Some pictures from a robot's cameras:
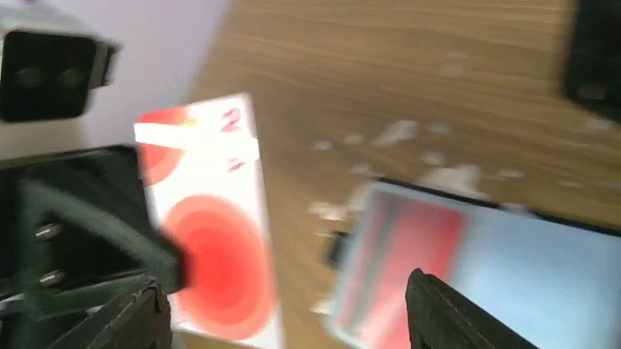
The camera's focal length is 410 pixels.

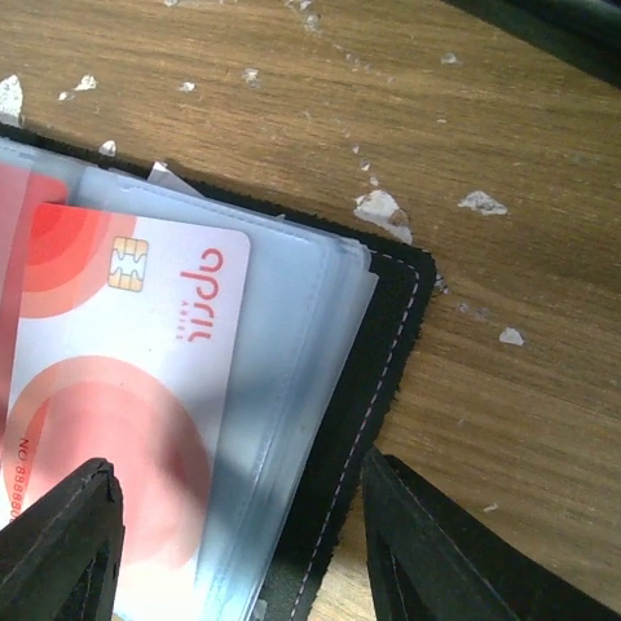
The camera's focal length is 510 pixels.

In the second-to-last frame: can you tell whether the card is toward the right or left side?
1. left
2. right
1
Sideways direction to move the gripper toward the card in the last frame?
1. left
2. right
1
